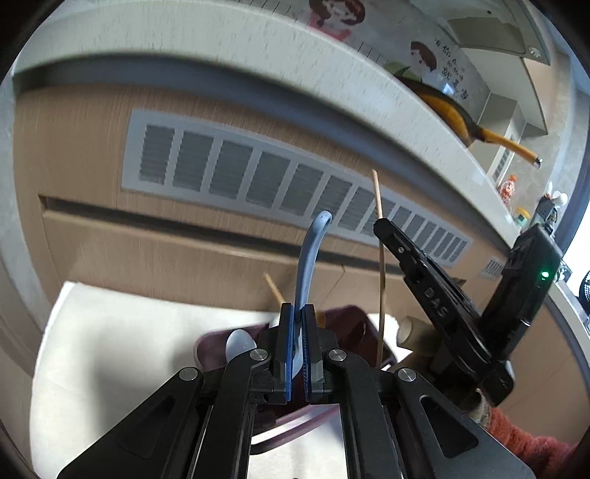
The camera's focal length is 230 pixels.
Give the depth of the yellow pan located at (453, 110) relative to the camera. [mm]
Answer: 355 mm
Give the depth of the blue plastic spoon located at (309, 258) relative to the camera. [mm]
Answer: 110 mm
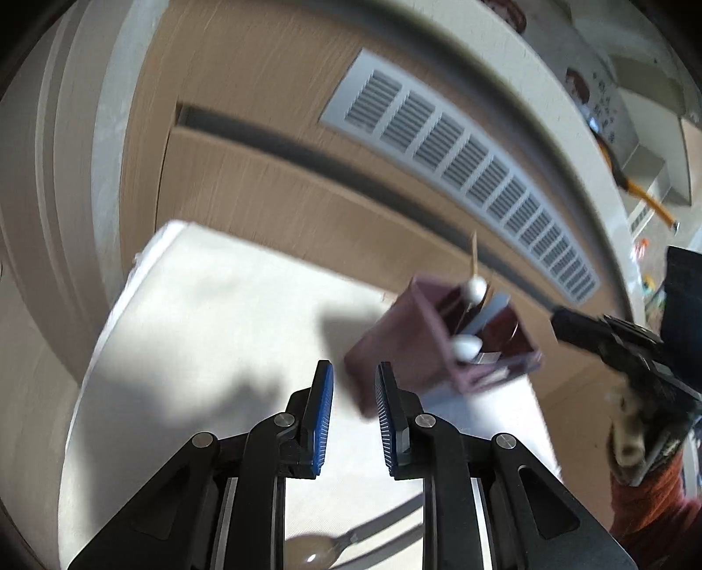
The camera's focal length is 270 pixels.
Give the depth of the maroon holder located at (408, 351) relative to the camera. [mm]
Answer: 177 mm
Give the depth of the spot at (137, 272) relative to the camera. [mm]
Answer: 170 mm
